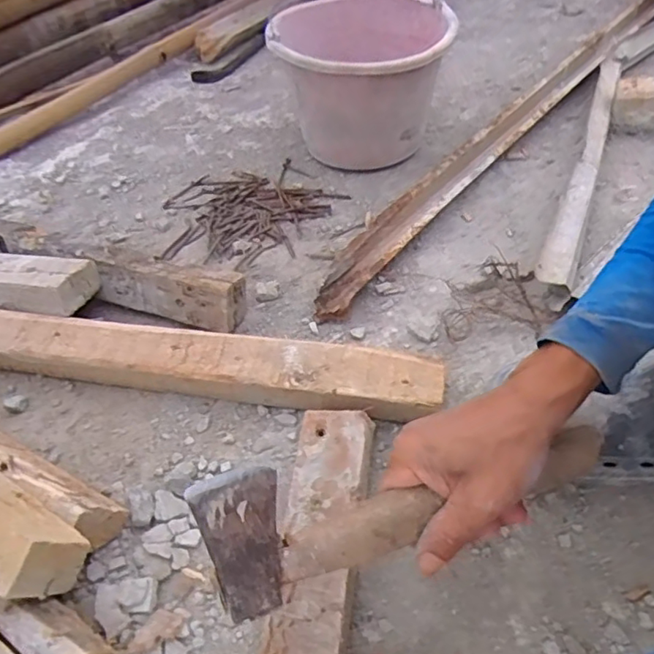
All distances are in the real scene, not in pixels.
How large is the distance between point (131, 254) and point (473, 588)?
44.4 cm

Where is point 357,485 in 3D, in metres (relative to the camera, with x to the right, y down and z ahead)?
(0.022, 0.115, 0.424)

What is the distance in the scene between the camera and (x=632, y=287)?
34.8cm

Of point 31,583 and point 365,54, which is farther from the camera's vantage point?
point 365,54

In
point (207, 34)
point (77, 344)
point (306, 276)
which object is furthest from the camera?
point (207, 34)

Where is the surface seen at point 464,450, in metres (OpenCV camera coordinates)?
(0.081, 0.073, 0.344)

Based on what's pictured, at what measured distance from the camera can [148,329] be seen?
22.02 inches

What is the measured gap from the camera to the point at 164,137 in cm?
91.5

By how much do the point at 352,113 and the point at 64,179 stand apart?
1.444 ft

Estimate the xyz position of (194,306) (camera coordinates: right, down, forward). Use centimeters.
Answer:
(-13.2, -2.0, 58.5)

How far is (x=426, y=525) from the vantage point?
14.22 inches

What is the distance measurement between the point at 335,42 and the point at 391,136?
0.18 metres

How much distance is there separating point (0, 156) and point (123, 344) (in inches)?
21.84

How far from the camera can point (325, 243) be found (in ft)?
2.25

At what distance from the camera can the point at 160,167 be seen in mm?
847

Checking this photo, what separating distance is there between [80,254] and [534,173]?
1.806 ft

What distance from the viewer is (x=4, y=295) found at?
1.975 ft

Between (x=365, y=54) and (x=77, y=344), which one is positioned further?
(x=365, y=54)

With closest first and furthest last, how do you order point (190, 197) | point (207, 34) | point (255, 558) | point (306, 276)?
point (255, 558) → point (306, 276) → point (190, 197) → point (207, 34)

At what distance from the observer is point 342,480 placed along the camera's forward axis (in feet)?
1.40

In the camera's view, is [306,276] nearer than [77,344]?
No

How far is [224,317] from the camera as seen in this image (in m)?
0.58

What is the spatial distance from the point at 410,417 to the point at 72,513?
0.27 metres
